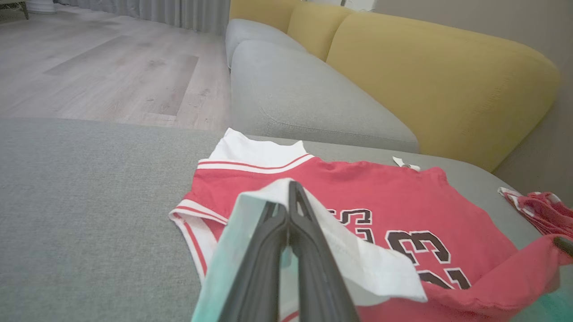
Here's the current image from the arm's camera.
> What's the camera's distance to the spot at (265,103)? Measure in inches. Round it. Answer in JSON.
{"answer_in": 24}
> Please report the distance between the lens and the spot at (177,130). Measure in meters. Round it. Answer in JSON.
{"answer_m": 0.34}
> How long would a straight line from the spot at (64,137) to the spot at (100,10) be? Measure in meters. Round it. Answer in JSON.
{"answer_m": 3.75}
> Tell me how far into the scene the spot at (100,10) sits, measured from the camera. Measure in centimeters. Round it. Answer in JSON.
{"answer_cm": 263}
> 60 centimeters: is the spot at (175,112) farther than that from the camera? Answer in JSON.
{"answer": true}
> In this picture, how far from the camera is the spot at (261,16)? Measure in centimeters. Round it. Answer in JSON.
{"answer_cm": 233}
